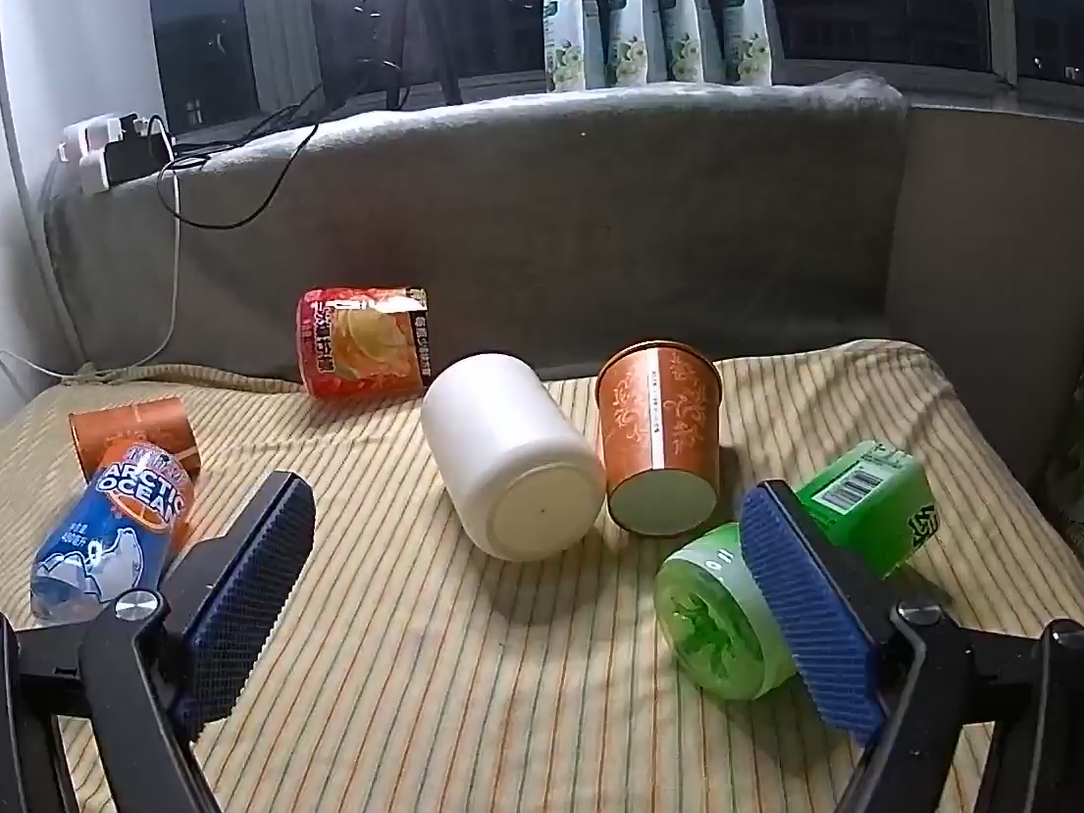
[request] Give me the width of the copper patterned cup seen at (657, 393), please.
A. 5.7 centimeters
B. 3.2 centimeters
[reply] A
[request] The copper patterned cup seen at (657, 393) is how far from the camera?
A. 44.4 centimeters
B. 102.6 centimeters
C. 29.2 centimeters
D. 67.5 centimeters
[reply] C
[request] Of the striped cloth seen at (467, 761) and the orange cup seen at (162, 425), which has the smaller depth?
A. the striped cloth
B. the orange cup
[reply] A
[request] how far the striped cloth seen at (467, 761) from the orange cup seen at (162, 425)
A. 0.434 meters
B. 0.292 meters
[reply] B
